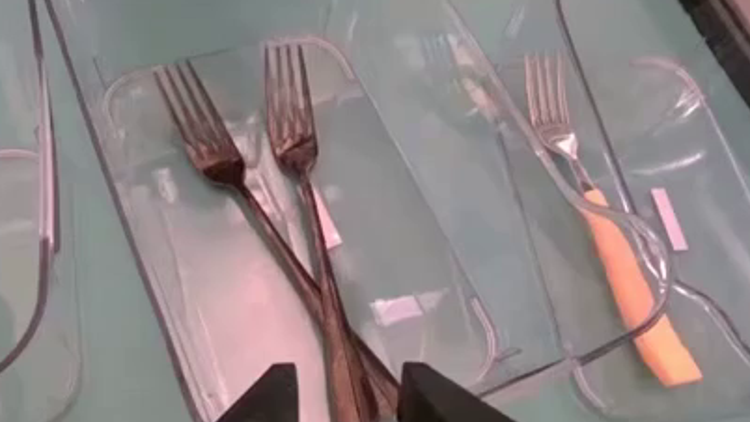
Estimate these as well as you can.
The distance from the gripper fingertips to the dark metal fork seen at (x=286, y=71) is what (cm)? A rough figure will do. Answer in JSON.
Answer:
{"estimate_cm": 28}
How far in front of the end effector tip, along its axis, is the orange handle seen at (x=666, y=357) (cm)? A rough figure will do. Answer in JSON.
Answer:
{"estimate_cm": 17}
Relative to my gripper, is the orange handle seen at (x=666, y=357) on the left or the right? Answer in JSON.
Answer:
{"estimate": "right"}
